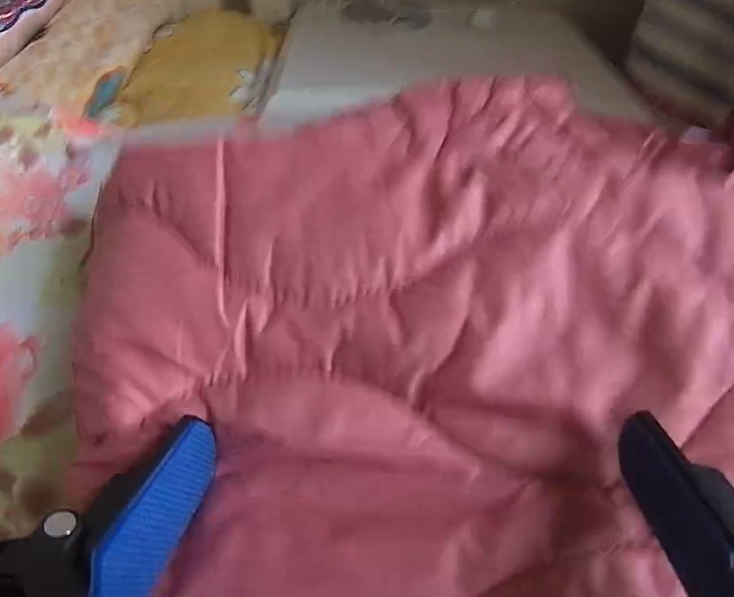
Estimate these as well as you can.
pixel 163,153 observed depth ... 16 centimetres
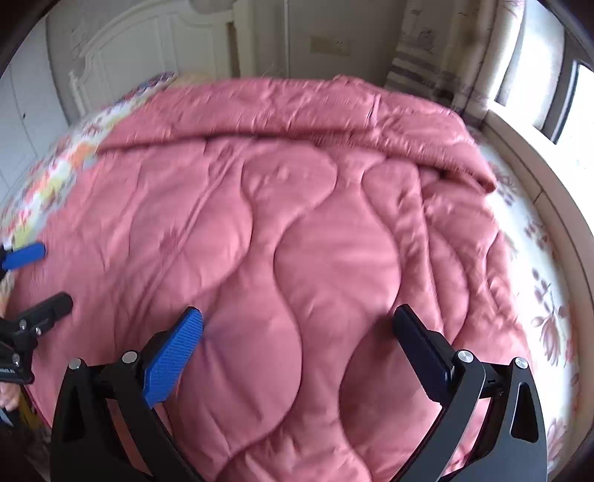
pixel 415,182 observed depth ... 16 centimetres
